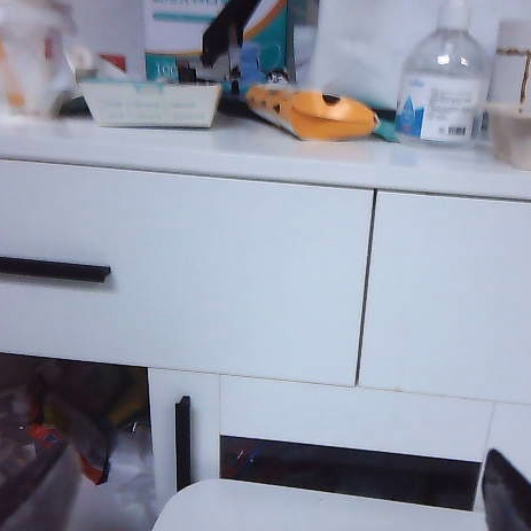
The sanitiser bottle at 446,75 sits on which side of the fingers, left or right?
right
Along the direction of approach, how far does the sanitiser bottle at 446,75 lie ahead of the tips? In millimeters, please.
430
